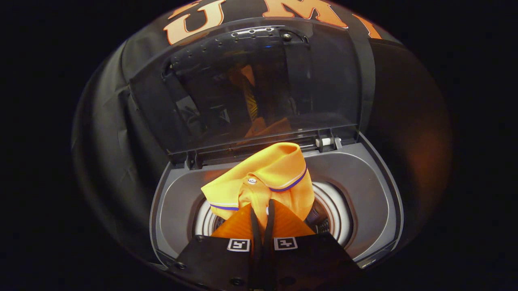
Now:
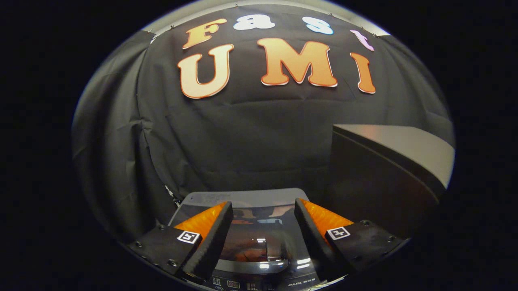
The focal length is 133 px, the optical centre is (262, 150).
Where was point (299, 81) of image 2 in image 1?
[307, 17]
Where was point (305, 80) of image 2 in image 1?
[313, 18]
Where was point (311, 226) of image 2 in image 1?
on the gripper
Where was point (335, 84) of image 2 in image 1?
[345, 26]
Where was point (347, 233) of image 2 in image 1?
on the gripper
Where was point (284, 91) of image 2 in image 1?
[291, 23]
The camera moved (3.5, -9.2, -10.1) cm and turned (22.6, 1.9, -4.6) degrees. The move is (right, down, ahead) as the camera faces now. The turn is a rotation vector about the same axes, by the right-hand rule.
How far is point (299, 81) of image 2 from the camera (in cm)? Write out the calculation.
In image 1: (307, 17)
Lens distortion: too large to triangulate
Estimated depth ≈ 48.7 cm
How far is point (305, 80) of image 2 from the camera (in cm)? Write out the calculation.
In image 1: (313, 18)
Lens distortion: too large to triangulate
Estimated depth ≈ 48.6 cm
